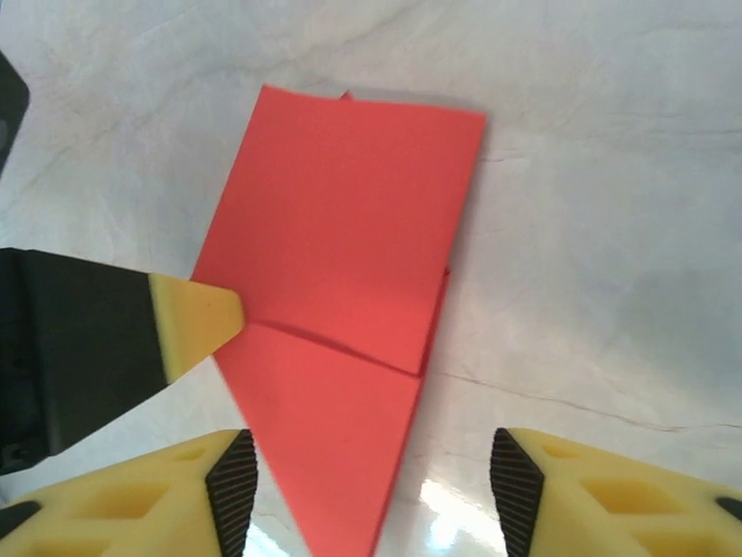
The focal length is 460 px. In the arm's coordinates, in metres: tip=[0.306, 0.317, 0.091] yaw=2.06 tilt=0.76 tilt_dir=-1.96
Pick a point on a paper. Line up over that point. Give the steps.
Paper: at (331, 237)
Spot straight below the gripper: (491, 397)
Gap right in the image: about -0.062 m
Gap up in the image: about 0.064 m
Image right, in the arm's axes = (cos(yaw), sin(yaw)) = (cos(2.06), sin(2.06)) = (-0.470, 0.883)
Image up, in the arm's axes = (-sin(yaw), cos(yaw)) = (-0.883, -0.470)
Move = gap right * image right + gap up * image up = -0.062 * (-0.470, 0.883) + 0.064 * (-0.883, -0.470) = (-0.027, -0.085) m
New position = tip + move = (0.306, 0.317) + (-0.027, -0.085) = (0.279, 0.232) m
Distance to move = sqrt((-0.027)^2 + (-0.085)^2) = 0.089 m
Lined up to begin with (within 0.02 m)? 0.089 >= 0.02, so no
